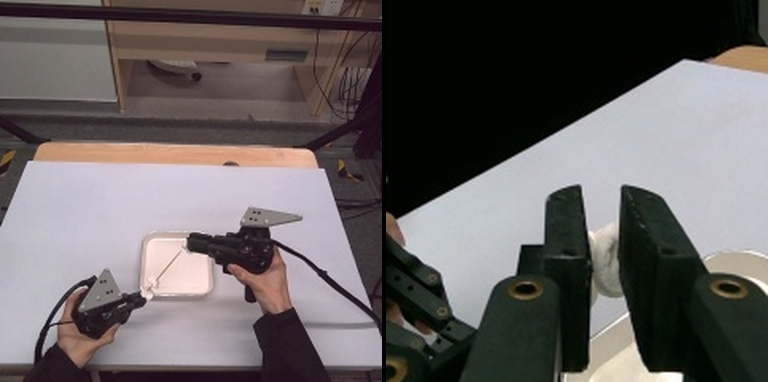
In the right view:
What's the camera's distance to the marshmallow at (602, 257) in centimetres?
Answer: Roughly 10.0 cm
Of the two, the spot at pixel (400, 302) and the spot at pixel (682, 132), which is closest to the camera?
Answer: The spot at pixel (400, 302)
Straight-line distance, the marshmallow at (602, 257) to the spot at pixel (400, 302) in centimetres?
Answer: Roughly 17.2 cm
